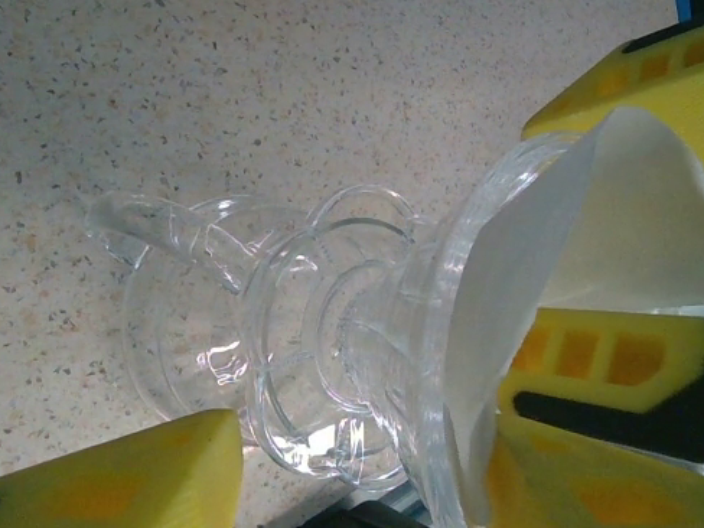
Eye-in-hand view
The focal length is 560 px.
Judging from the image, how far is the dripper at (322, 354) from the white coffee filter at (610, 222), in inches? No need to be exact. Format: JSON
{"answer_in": 7}
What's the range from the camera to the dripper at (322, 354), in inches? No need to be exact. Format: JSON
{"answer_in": 11}
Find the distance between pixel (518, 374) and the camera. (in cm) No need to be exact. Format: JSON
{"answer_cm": 12}
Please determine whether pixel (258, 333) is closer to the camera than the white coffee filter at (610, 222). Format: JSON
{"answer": false}
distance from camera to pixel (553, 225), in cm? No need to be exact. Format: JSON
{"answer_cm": 9}
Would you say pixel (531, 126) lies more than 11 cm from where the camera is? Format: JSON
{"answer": true}
